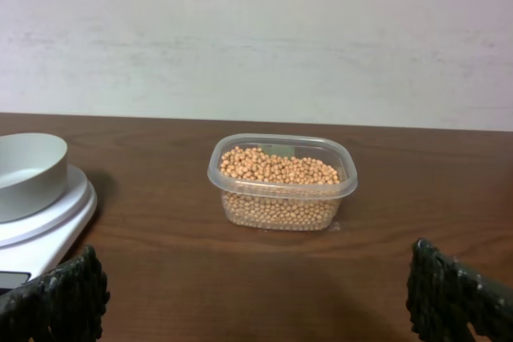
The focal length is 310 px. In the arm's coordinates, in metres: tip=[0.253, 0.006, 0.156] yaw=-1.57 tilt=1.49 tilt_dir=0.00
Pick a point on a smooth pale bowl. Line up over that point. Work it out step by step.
Smooth pale bowl: at (9, 167)
Spot straight below the gripper: below the image
Gap right in the image ≈ -0.278 m
Gap up in the image ≈ 0.240 m
Image right, in the arm's axes = (cos(yaw), sin(yaw)) = (cos(-1.57), sin(-1.57)) = (0.001, -1.000)
Image up, in the arm's axes = (-sin(yaw), cos(yaw)) = (1.000, 0.001)
Move = gap right × image right + gap up × image up = -0.278 × (0.001, -1.000) + 0.240 × (1.000, 0.001) = (0.240, 0.278) m
New position = tip + move = (0.253, 0.006) + (0.240, 0.278) = (0.493, 0.284) m
Length of the move = √(0.240² + 0.278²) = 0.367 m
Lined up to begin with (within 0.02 m)? 0.367 ≥ 0.02, so no
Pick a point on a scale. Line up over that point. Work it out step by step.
Scale: at (3, 253)
Spot straight below the gripper: below the image
Gap right in the image ≈ -0.232 m
Gap up in the image ≈ 0.145 m
Image right, in the arm's axes = (cos(yaw), sin(yaw)) = (cos(-1.57), sin(-1.57)) = (0.001, -1.000)
Image up, in the arm's axes = (-sin(yaw), cos(yaw)) = (1.000, 0.001)
Move = gap right × image right + gap up × image up = -0.232 × (0.001, -1.000) + 0.145 × (1.000, 0.001) = (0.145, 0.232) m
New position = tip + move = (0.253, 0.006) + (0.145, 0.232) = (0.398, 0.238) m
Length of the move = √(0.145² + 0.232²) = 0.274 m
Lined up to begin with (within 0.02 m)? 0.274 ≥ 0.02, so no
